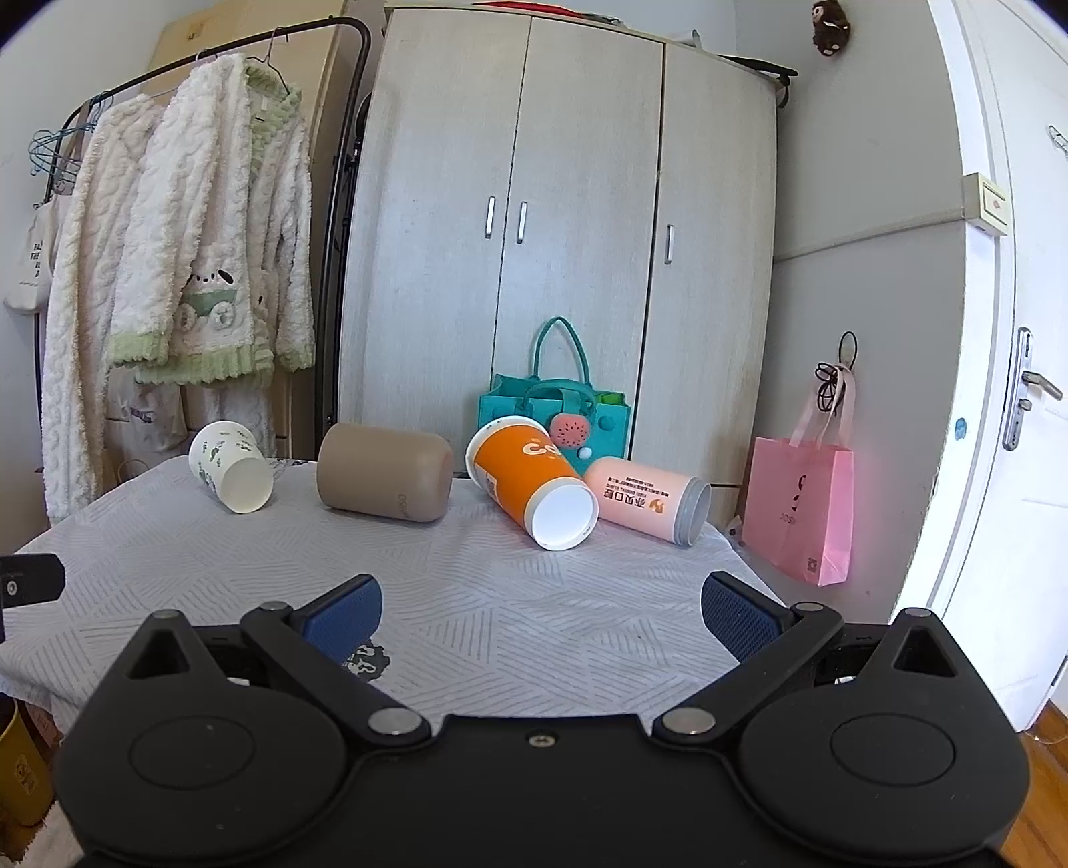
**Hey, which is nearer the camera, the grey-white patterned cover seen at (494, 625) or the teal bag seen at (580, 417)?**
the grey-white patterned cover

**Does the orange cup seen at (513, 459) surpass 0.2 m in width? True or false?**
false

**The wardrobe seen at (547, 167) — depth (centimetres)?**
100.1 cm

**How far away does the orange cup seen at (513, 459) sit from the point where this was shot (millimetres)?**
428 mm

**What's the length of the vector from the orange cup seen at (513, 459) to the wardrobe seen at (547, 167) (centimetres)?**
89.3 cm

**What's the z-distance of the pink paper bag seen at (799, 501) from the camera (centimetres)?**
92.5 cm

